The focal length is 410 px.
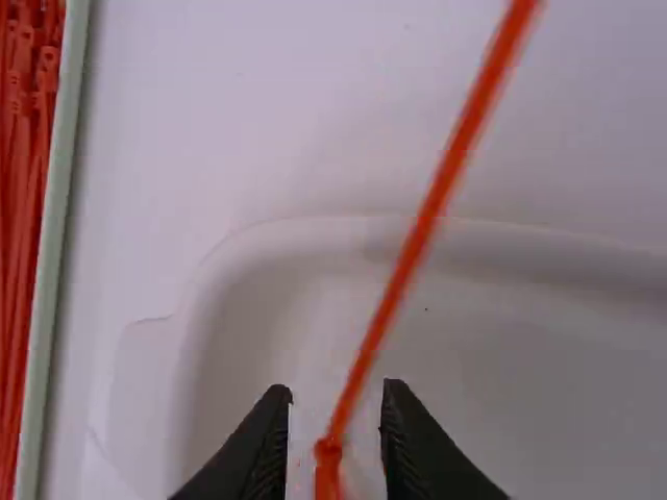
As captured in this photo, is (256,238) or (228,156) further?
(228,156)

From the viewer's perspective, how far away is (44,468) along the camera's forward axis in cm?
21.3

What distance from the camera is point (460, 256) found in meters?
0.125

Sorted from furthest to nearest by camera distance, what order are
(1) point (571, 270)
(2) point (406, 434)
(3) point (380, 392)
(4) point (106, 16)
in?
(4) point (106, 16) > (3) point (380, 392) > (1) point (571, 270) > (2) point (406, 434)

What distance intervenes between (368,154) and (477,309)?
2.60 inches

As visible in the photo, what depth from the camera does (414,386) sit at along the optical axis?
0.465 feet

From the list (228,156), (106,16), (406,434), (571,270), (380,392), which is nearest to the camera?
(406,434)

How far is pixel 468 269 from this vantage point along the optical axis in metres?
0.130

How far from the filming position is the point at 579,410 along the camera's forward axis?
0.123 meters

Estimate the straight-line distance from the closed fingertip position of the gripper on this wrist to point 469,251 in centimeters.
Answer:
5.3

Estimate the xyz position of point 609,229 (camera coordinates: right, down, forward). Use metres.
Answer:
(0.082, -0.008, 0.122)

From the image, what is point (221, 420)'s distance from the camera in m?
0.150

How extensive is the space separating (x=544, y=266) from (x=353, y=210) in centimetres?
6.6

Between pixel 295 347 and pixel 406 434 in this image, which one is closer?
pixel 406 434

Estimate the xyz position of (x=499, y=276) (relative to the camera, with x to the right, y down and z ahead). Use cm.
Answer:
(5.2, 0.7, 12.8)

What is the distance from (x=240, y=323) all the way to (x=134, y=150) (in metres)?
0.102

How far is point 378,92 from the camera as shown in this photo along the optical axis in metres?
0.146

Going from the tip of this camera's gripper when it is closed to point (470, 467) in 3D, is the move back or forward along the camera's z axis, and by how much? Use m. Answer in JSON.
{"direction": "back", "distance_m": 0.036}

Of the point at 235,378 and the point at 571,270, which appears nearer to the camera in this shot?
the point at 571,270

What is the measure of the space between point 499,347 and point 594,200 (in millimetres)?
54

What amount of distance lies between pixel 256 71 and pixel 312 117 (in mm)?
32

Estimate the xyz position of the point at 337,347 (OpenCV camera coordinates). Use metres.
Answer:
(0.001, 0.034, 0.152)

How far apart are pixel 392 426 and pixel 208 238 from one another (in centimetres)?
12.0

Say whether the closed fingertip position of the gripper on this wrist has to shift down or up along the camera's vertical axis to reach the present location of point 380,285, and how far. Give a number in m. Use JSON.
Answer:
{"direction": "up", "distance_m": 0.024}

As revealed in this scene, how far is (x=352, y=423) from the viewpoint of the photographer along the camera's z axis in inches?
5.91

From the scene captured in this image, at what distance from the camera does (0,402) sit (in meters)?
0.215

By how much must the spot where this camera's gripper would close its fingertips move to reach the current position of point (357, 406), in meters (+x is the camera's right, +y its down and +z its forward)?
(0.008, 0.021, 0.054)
